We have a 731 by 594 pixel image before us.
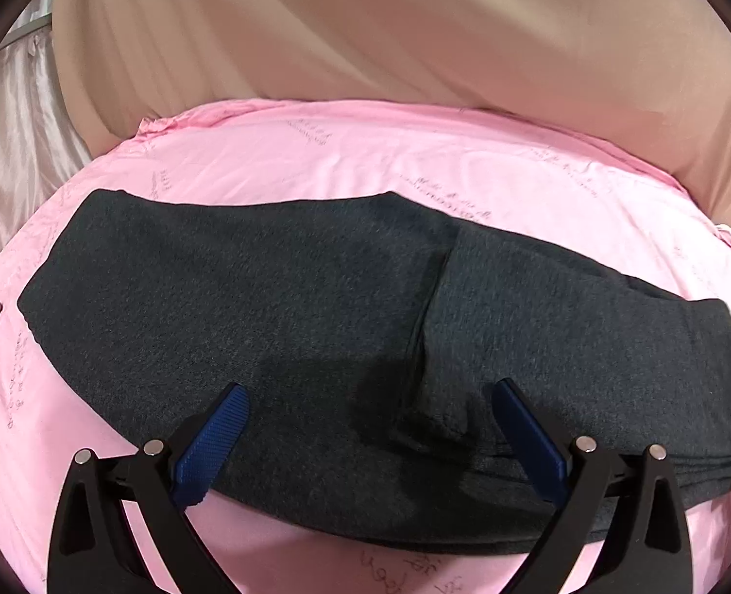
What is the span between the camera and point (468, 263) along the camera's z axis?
6.94 inches

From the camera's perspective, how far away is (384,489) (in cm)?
10.1

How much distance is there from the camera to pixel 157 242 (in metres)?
0.18

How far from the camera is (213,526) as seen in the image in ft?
0.29

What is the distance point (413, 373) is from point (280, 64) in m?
0.47

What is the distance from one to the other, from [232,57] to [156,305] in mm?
443

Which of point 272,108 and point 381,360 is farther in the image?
point 272,108

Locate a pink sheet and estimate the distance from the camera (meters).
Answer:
(349, 158), 0.306 meters

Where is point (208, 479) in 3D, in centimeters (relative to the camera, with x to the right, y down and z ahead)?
(-4.8, 5.6, 7.0)

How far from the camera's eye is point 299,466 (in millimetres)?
107

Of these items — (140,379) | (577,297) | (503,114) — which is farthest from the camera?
(503,114)

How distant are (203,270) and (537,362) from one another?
202 millimetres

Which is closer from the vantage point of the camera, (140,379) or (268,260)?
(140,379)

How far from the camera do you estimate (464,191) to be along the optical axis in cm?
26.5

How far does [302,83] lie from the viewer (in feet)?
1.23

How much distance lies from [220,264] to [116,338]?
85 millimetres

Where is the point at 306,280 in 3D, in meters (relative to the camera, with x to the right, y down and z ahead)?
(-0.033, -0.009, 0.167)

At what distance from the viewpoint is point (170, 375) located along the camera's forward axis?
12.7 cm
